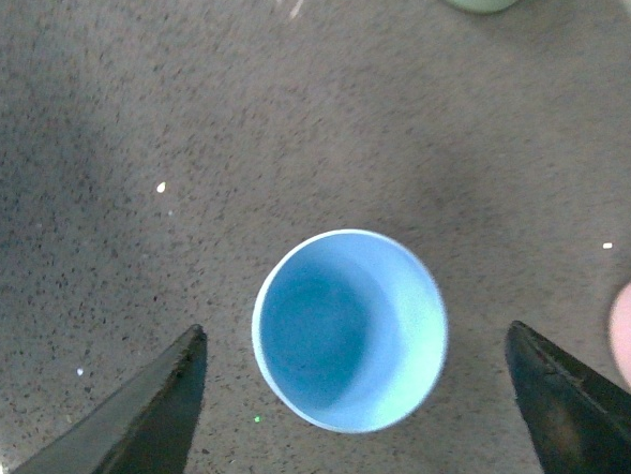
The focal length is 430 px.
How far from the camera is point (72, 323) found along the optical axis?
22.3cm

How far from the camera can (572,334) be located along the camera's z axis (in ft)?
0.979

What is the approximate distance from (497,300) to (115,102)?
0.277 m

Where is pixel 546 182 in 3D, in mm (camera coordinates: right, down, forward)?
(180, -42, 328)

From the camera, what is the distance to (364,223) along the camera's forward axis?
278 mm

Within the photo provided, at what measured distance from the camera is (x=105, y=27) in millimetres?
267

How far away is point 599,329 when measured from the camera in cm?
30.5

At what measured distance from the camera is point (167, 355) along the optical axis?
3.35 inches

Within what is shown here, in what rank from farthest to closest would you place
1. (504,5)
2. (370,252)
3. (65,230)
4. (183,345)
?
(504,5) > (65,230) > (370,252) > (183,345)

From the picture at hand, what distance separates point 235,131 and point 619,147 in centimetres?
32.3

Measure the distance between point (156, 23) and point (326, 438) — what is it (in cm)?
27.8

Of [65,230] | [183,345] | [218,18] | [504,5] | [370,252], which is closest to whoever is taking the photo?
[183,345]

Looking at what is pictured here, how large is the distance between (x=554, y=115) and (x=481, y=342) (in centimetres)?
20.3

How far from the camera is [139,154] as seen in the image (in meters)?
0.253

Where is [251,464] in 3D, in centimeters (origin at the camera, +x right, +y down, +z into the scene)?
(-3.4, 12.2, 22.6)

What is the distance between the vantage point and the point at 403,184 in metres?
0.293

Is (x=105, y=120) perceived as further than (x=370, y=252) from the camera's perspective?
Yes

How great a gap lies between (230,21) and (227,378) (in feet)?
0.761

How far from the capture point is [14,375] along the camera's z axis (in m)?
0.210

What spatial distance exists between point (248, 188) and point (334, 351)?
0.112 m

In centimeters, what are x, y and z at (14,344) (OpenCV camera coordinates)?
(-15.1, 5.4, 21.4)

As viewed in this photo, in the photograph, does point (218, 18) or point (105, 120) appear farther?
point (218, 18)
